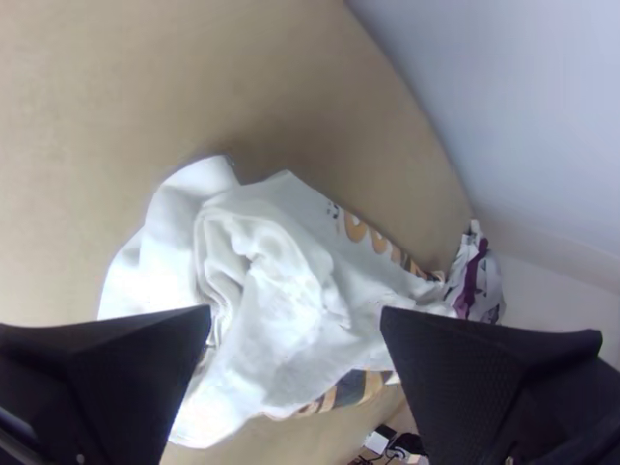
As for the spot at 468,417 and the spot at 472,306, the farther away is the spot at 472,306.
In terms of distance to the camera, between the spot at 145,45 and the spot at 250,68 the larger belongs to the spot at 250,68.
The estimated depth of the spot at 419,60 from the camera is 382 millimeters.
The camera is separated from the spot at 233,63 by 163 millimeters.
